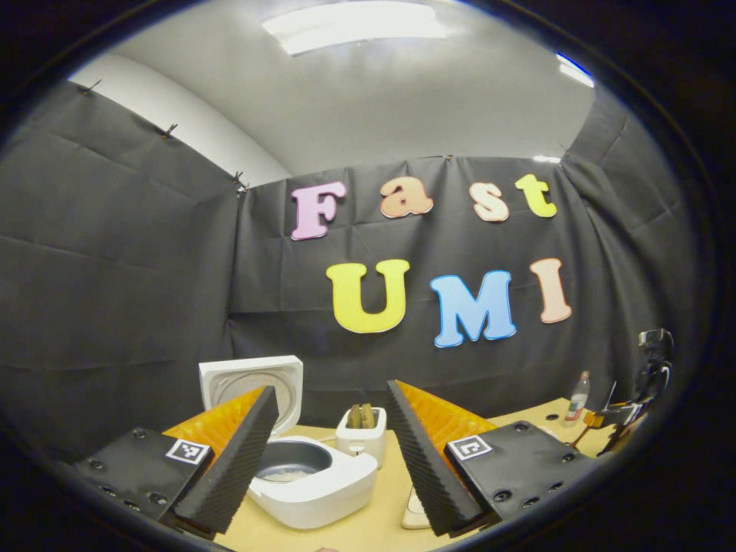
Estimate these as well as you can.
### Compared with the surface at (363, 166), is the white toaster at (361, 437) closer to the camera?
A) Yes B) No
A

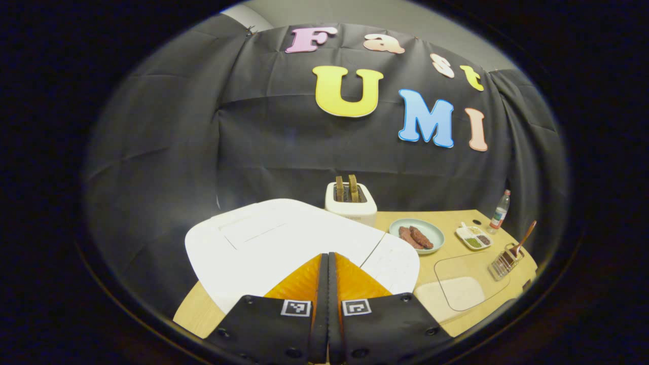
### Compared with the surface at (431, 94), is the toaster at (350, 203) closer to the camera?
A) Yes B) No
A

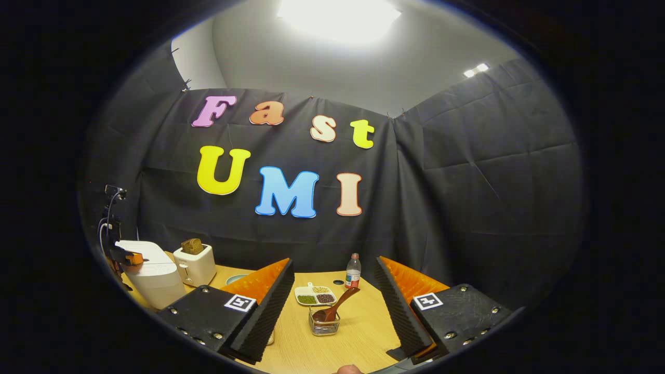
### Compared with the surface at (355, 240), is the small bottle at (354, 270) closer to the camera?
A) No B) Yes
B

